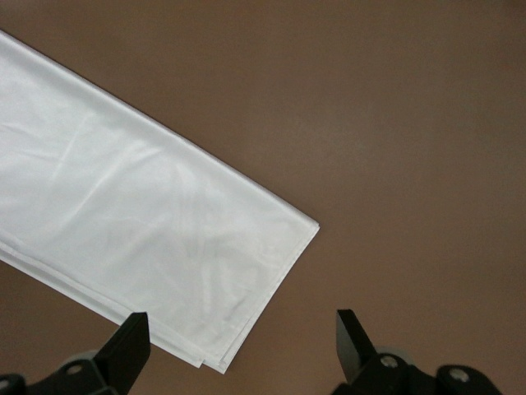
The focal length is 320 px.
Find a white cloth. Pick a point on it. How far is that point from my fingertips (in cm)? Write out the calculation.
Where the fingertips would meet: at (244, 314), depth: about 16.4 cm
White cloth: at (125, 217), depth: about 57.8 cm
Ahead = object depth - fingertip depth = 57.8 - 16.4 = 41.4 cm
Right of the fingertips: about -24.4 cm
Down from the fingertips: about -2.5 cm
Total distance = sqrt(ahead^2 + right^2 + down^2) = sqrt(41.4^2 + (-24.4)^2 + (-2.5)^2) = 48.1 cm
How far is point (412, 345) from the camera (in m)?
0.61
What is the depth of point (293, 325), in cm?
60.2
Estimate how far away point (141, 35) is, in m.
0.55
